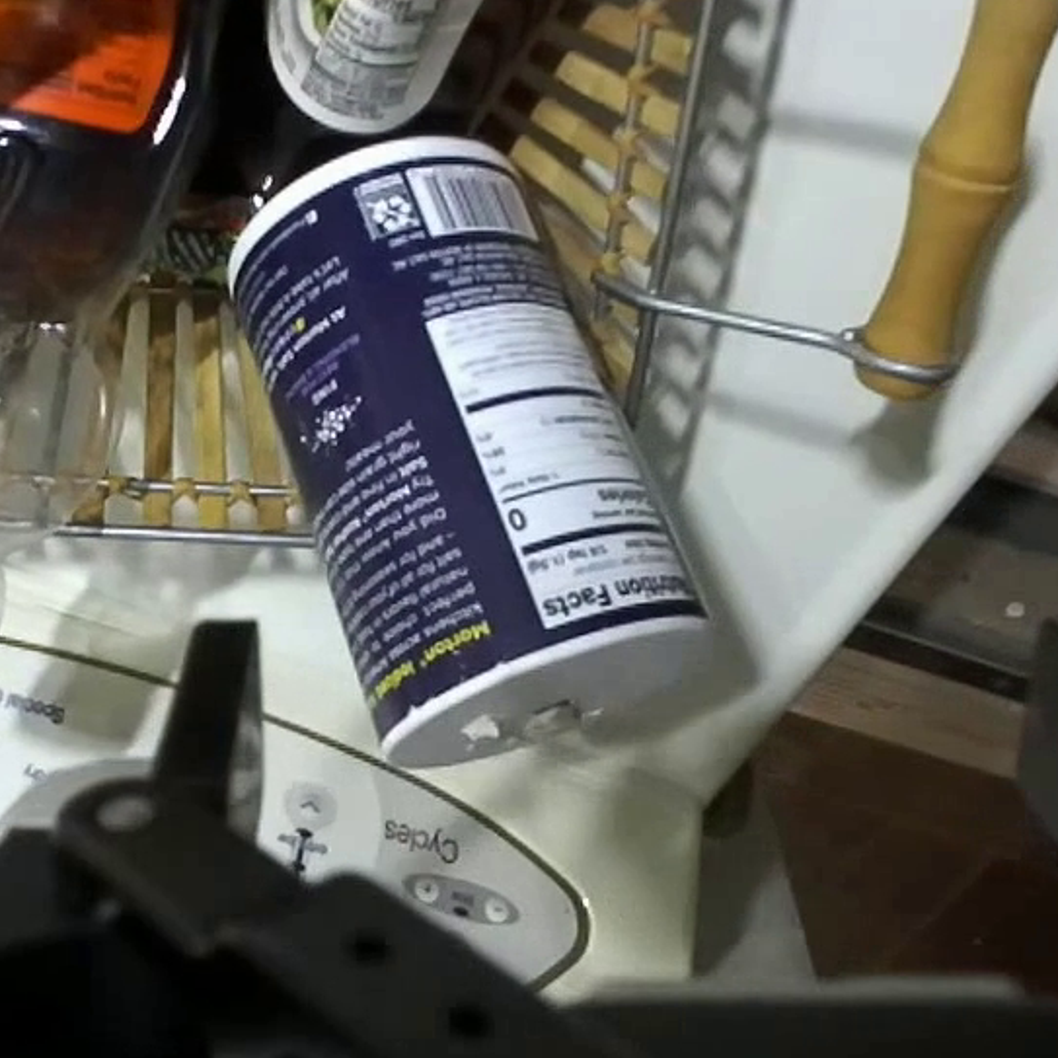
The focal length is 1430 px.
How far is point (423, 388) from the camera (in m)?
0.33
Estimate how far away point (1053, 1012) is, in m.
0.09
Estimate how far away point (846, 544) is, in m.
0.54
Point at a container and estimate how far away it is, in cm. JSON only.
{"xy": [521, 616], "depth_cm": 30.6}
